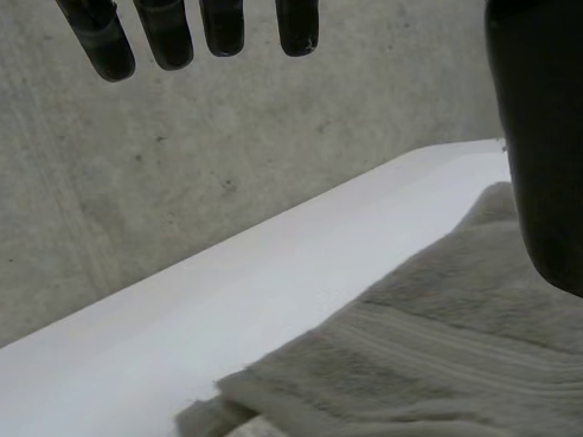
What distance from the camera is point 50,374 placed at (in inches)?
15.25

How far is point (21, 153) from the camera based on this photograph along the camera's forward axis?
1.613 feet

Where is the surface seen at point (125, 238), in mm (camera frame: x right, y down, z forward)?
(-193, 23, 550)

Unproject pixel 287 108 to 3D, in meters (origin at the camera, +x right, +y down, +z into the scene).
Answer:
(-0.005, -0.155, 0.647)

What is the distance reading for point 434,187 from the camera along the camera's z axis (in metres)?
0.561

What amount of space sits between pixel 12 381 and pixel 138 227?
207 mm

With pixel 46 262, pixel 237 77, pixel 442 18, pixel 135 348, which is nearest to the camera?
pixel 135 348

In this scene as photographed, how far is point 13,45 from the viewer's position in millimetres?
481

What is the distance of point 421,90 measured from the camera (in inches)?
30.49

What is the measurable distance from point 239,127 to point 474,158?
1.058 feet

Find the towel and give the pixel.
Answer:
[487, 371]

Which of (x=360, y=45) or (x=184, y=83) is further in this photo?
(x=360, y=45)

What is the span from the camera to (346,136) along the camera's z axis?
0.701 metres

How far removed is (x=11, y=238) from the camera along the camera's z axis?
49.3 centimetres

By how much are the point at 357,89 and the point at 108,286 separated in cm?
44.6

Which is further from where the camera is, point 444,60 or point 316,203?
point 444,60

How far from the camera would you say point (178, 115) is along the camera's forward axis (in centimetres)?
57.1

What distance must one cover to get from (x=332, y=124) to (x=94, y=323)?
414 millimetres
